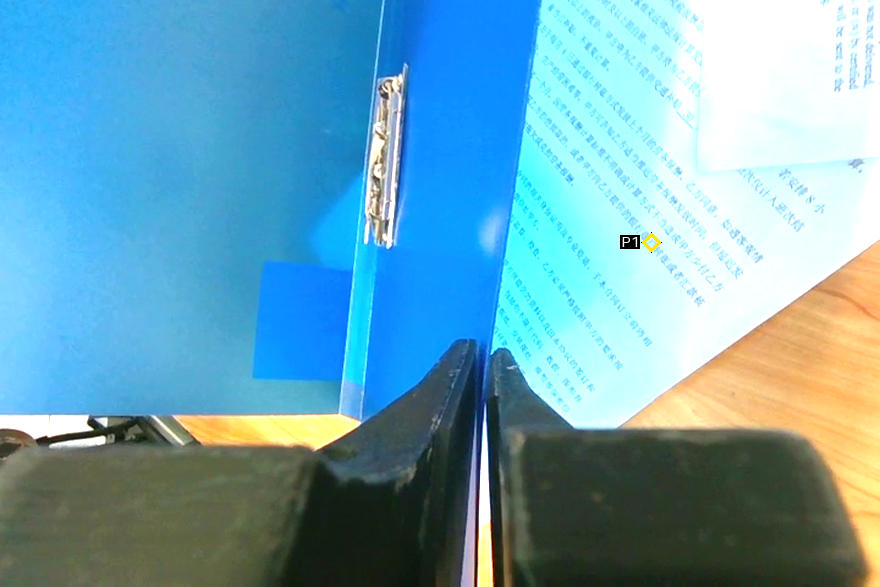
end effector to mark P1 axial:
7.3 cm
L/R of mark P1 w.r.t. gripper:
right
